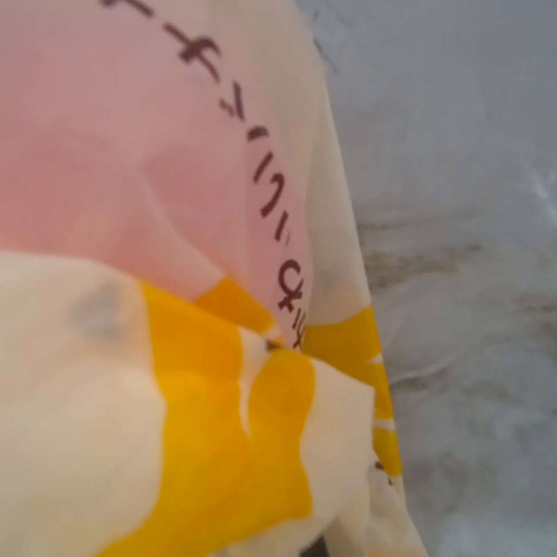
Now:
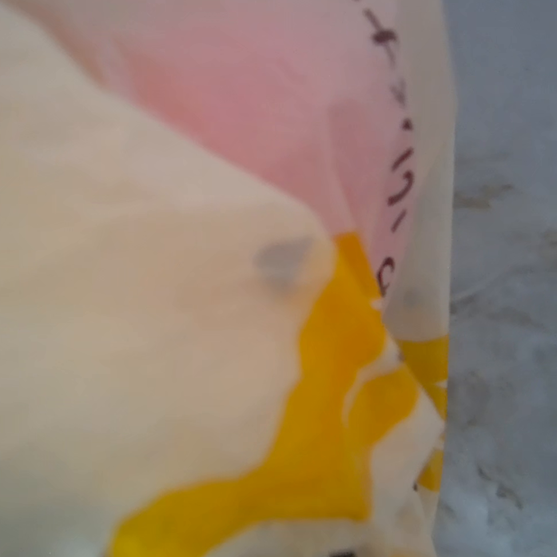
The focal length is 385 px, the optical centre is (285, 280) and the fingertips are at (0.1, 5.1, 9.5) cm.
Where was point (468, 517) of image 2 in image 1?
out of view
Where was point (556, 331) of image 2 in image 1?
[538, 406]
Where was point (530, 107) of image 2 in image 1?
[496, 159]
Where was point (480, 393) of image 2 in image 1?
[457, 477]
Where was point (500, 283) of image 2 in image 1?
[472, 354]
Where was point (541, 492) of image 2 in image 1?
out of view
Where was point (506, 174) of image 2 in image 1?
[473, 233]
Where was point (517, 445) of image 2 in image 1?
[501, 532]
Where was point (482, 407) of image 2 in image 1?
[461, 492]
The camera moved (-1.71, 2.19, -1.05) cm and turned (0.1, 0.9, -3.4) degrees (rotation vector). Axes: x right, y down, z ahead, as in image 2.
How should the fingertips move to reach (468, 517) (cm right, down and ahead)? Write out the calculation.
Same point in image 1: out of view, so can't triangulate
Depth ≈ 12.0 cm
Right of the camera ≈ 5.7 cm
Down from the camera ≈ 6.9 cm
Offset = (right, down, depth) - fingertips = (5.7, 6.9, 12.0) - (0.1, 5.1, 9.5) = (5.6, 1.8, 2.5) cm
Is that point where the fingertips would close? no
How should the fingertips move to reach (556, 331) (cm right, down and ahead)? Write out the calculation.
Same point in image 1: (538, 406)
Lens distortion: small
With the camera's turn undone = (538, 406) rotated by (-0.1, -0.9, 3.4) degrees = (522, 420)
Shift in y = 420 - 331 = 89 px
Pixels from centre = 420 - 280 = 140 px
Depth = (focal length * move down - pixels from centre * move ahead) / shift = (385 * 2.19 - 140 * (-1.05)) / 89 = (843.15 - (-147)) / 89 = 990.15 / 89 = 11.1 cm
Right of the camera = (x - centre x) * depth / focal length = (556 - 285) * 11.1 / 385 = 7.8 cm
Down from the camera = (y - centre y) * depth / focal length = (331 - 280) * 11.1 / 385 = 1.5 cm
Offset = (right, down, depth) - fingertips = (7.8, 1.5, 11.1) - (0.1, 5.1, 9.5) = (7.7, -3.6, 1.6) cm
Is that point where the fingertips would close? no
